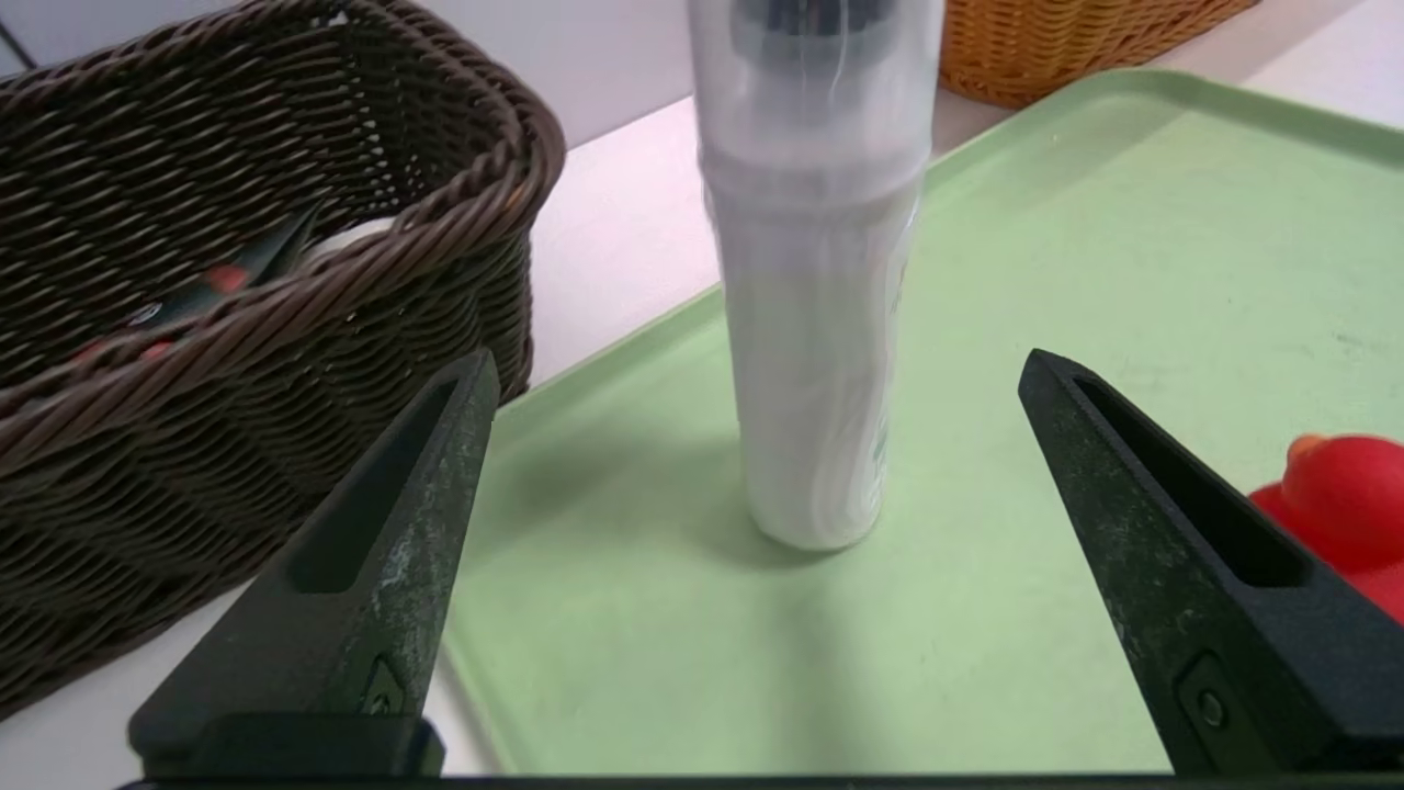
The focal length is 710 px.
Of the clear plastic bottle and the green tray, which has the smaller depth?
clear plastic bottle

